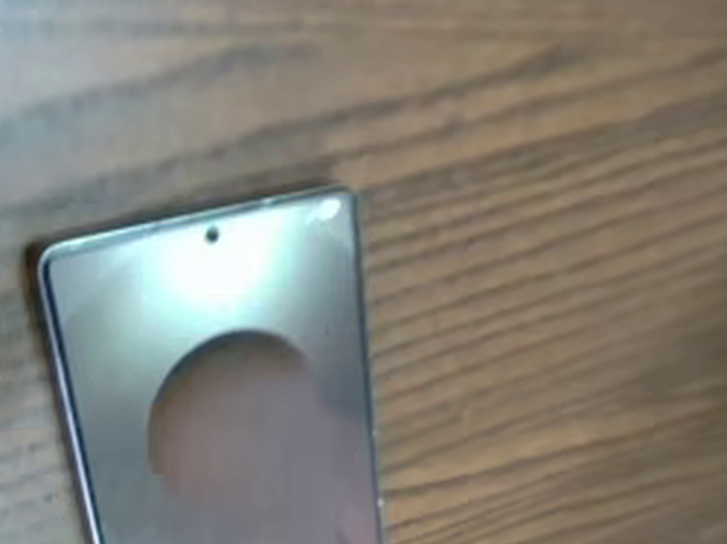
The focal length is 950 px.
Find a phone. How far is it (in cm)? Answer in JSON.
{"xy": [205, 304], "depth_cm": 21.5}
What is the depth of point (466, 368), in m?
0.28
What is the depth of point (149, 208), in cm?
21.1
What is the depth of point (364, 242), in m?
0.25
